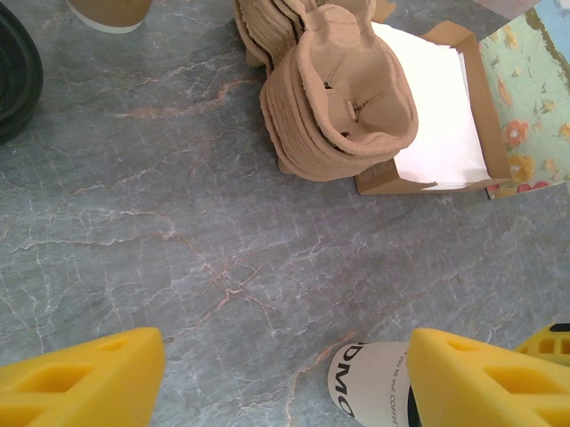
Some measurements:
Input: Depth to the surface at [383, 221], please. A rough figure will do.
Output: Depth: 39 centimetres.
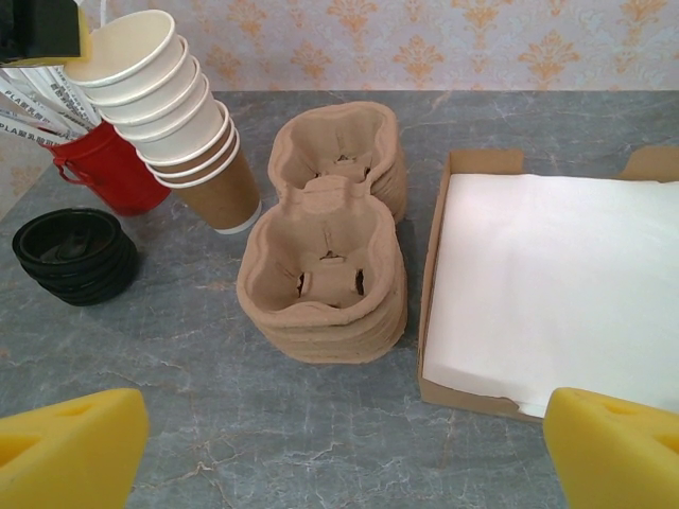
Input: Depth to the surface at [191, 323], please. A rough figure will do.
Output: Depth: 39 centimetres.
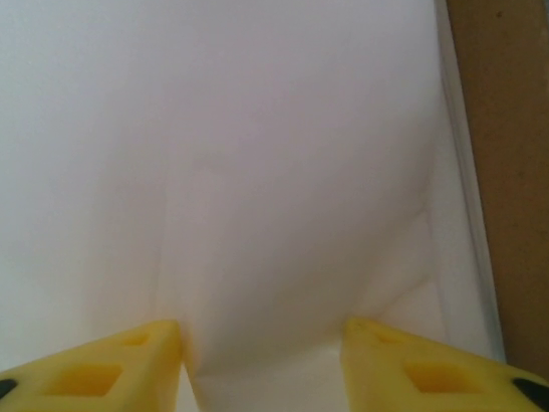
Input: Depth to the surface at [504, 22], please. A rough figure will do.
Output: Depth: 6 centimetres.
